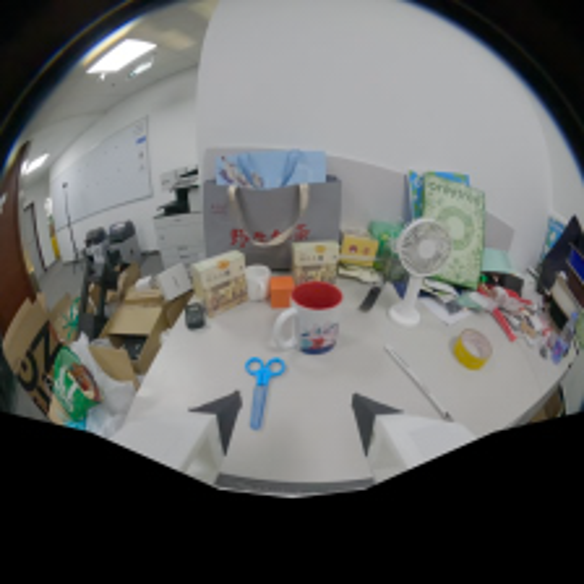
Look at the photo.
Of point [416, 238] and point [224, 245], point [416, 238] is higher.
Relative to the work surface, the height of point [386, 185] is 23.5 centimetres.
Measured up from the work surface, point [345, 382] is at 0.0 centimetres.
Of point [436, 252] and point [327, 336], point [436, 252] is higher.
